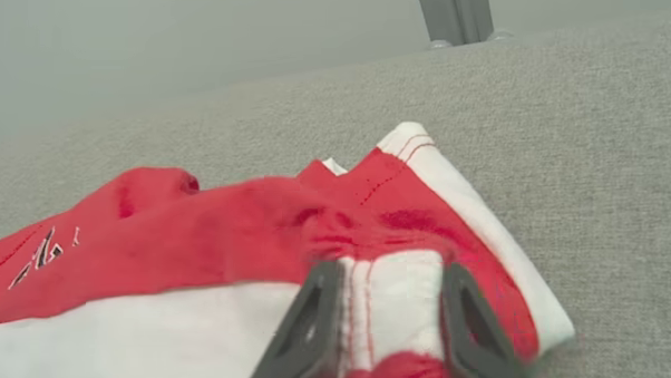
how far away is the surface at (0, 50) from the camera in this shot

87.9 centimeters

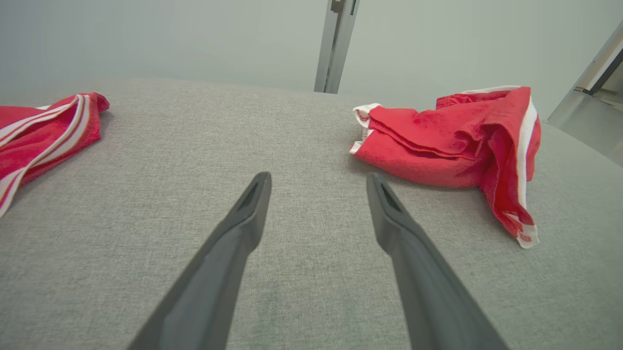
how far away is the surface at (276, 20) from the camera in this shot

58.2 centimeters

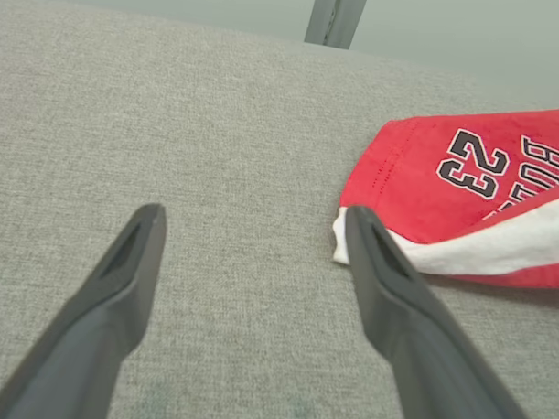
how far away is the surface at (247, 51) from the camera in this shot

34.3 centimeters

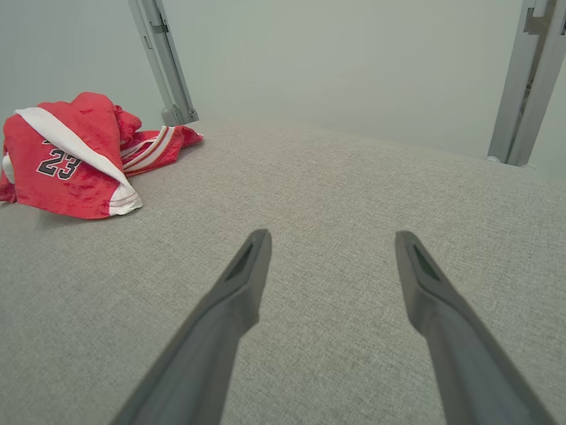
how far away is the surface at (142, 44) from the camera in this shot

98.4 centimeters

